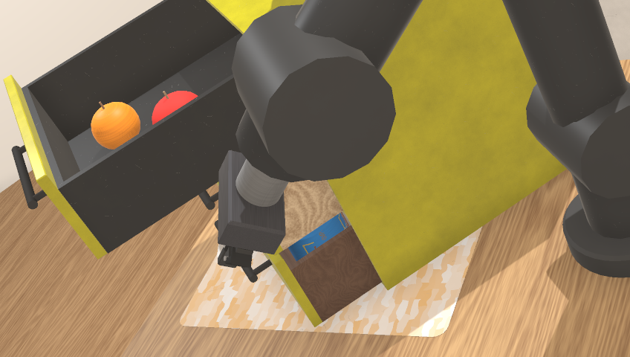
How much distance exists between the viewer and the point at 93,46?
3.919 ft

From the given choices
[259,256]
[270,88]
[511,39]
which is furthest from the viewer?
[259,256]

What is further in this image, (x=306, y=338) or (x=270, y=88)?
(x=306, y=338)

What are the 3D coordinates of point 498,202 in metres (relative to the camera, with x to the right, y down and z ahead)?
(0.232, 0.030, 1.171)

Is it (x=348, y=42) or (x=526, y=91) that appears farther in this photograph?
(x=526, y=91)

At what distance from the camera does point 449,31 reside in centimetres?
103.3

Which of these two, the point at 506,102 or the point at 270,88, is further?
the point at 506,102

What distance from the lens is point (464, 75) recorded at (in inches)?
42.00

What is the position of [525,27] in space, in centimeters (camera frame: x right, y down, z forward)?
(19.7, -14.1, 87.0)

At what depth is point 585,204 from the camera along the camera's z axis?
3.344 feet

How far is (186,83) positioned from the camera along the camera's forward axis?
4.000 ft

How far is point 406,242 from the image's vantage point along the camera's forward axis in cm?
114.0

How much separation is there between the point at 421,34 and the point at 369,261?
0.960ft

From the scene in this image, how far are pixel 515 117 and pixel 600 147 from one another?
21.6 cm

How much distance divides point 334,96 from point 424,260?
499mm

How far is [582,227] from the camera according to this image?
41.58 inches

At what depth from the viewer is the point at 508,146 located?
3.734ft

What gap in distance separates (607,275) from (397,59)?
33.3 centimetres

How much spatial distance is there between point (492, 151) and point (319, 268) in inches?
9.95

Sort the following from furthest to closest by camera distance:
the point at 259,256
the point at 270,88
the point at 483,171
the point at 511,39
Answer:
the point at 259,256 > the point at 483,171 > the point at 511,39 > the point at 270,88

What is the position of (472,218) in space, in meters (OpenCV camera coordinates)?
(0.198, 0.050, 1.165)

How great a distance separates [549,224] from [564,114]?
239 millimetres

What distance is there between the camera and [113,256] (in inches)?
124.08
